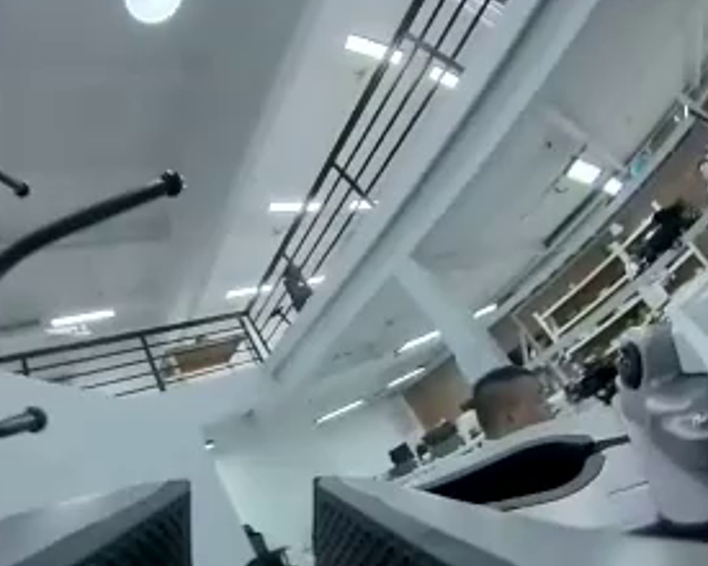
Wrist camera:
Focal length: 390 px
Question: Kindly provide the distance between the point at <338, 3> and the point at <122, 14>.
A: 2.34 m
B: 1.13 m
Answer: A

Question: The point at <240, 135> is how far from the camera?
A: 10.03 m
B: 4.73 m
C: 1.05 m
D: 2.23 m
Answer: B

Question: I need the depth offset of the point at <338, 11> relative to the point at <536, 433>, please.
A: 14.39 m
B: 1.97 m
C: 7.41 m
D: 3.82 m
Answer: D

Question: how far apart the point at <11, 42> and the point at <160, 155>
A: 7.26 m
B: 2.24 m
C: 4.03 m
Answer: B

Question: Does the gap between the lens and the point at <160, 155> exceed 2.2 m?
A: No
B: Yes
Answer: B

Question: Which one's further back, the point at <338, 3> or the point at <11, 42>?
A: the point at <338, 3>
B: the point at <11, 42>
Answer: A

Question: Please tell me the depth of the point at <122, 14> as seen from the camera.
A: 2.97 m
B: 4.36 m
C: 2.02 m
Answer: A

